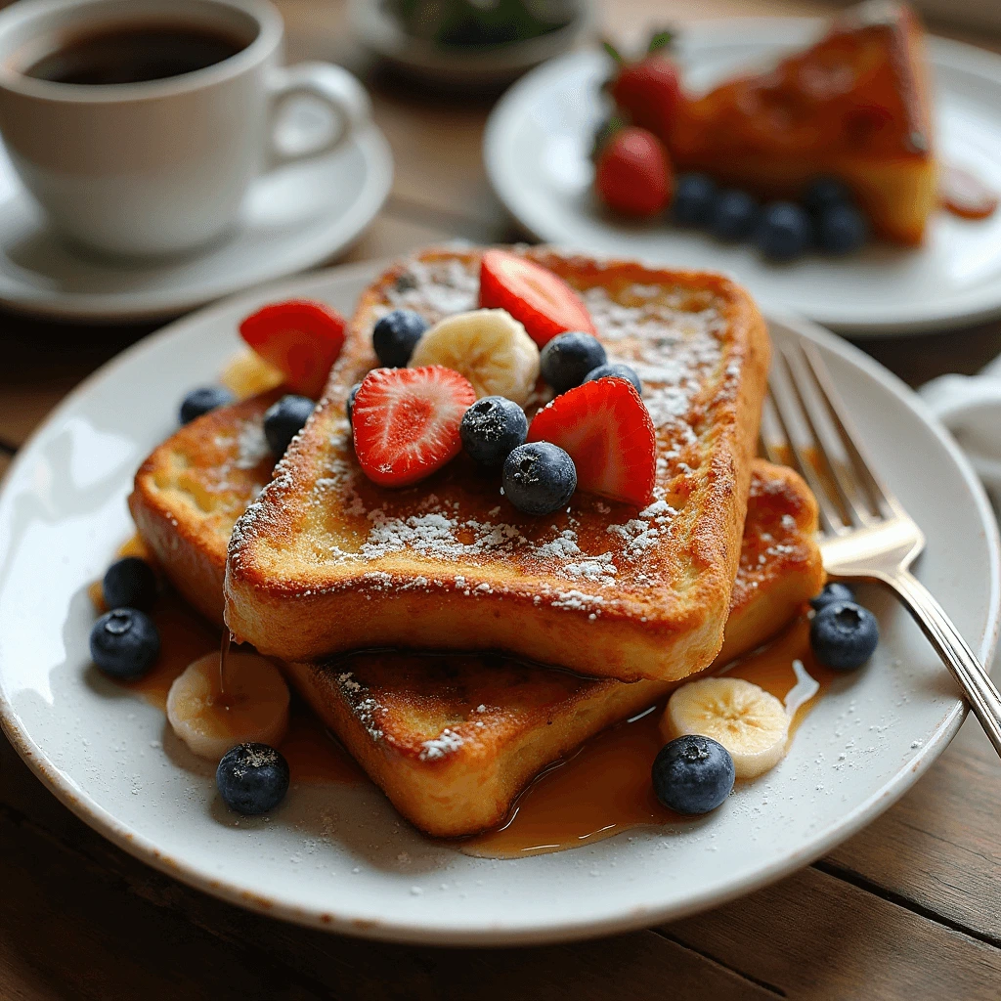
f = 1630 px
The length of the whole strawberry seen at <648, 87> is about 3 cm.
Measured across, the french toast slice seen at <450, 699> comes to 12 cm.
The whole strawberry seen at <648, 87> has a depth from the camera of 52 cm.
